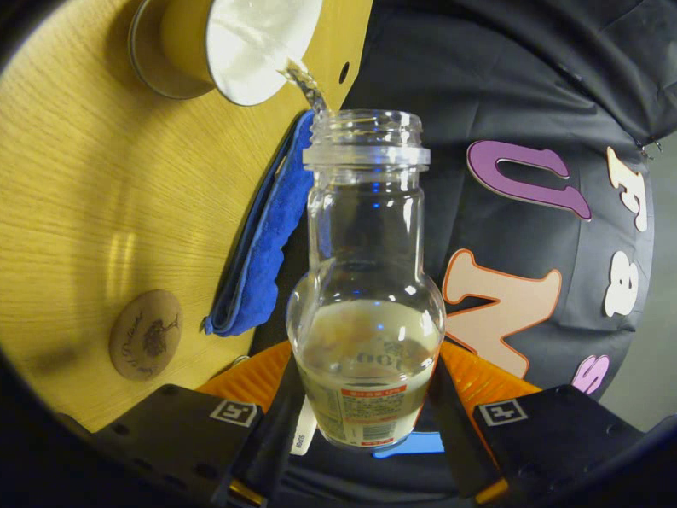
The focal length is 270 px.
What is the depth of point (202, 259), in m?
0.223
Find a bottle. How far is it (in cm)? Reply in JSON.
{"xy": [365, 271], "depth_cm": 9.1}
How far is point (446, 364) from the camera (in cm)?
10.5
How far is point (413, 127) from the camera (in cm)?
8.6
